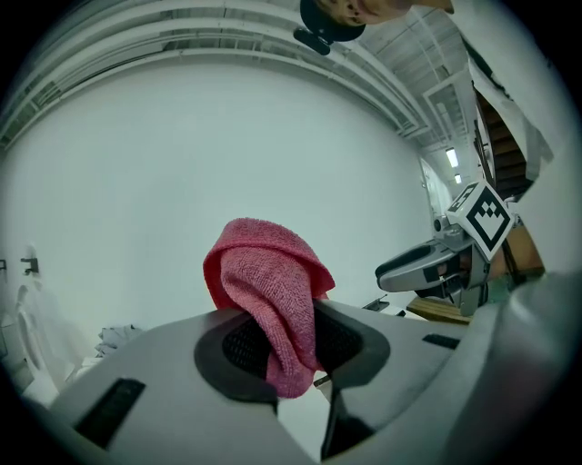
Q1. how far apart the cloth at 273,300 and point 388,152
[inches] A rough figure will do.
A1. 72

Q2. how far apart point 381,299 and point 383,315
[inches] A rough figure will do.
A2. 47

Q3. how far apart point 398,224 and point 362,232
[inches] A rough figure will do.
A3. 24

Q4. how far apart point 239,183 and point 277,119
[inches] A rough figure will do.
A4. 20

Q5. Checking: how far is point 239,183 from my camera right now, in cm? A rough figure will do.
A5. 61

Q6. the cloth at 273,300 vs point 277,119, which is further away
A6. point 277,119

